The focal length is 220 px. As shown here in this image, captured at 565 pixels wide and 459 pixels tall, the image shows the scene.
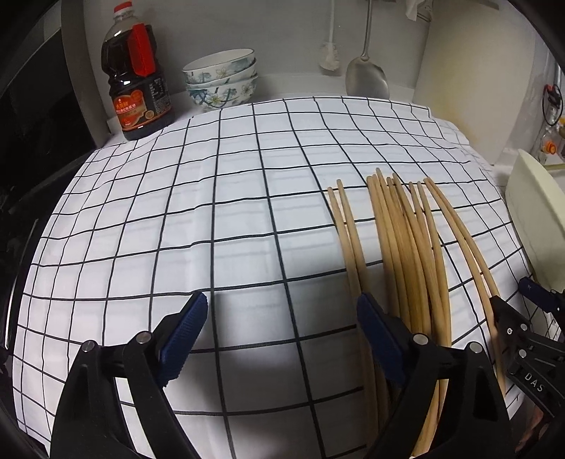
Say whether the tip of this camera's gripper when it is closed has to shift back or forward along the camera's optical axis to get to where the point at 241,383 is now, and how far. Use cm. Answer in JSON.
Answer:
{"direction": "back", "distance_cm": 3.1}

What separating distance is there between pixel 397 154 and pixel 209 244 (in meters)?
0.243

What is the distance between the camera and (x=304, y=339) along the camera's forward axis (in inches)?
4.58

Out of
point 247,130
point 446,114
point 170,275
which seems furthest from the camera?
point 446,114

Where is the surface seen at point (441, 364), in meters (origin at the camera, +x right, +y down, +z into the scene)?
(0.059, 0.048, 0.054)

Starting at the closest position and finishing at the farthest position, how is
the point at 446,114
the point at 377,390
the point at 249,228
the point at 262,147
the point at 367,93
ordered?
the point at 377,390, the point at 249,228, the point at 262,147, the point at 367,93, the point at 446,114

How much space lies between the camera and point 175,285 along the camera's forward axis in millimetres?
135

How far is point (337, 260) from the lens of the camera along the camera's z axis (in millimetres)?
149

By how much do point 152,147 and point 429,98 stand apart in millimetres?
587

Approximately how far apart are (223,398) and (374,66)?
0.493 meters

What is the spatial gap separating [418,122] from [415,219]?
0.258 metres

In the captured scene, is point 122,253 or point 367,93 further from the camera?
point 367,93

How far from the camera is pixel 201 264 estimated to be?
145 mm

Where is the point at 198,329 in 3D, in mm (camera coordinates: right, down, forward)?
(-41, 45, 93)

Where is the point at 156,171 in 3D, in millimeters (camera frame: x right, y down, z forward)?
(-149, -76, 216)

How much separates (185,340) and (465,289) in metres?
0.200

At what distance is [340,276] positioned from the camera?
0.141 meters

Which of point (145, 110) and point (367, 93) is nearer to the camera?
point (145, 110)

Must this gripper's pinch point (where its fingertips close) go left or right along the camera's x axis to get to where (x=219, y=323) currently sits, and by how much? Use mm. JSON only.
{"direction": "left", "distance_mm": 38}

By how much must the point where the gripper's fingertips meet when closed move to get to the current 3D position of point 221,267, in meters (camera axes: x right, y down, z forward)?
(-0.042, -0.013, 0.014)

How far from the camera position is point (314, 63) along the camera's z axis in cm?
33.4

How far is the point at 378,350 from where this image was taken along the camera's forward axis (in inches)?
3.01

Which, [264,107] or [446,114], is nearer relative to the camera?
[264,107]

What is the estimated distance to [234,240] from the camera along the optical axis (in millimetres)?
158

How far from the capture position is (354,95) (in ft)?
1.029

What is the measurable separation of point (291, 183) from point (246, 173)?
0.047 m

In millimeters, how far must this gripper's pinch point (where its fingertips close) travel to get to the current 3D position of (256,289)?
17
